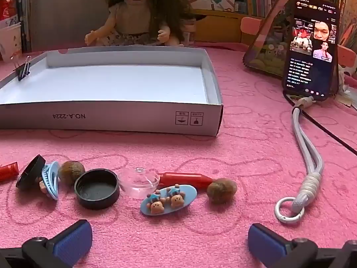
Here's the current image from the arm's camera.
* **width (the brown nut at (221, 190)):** 22 mm.
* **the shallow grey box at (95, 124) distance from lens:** 238 mm.
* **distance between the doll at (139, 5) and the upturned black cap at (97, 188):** 438 mm.
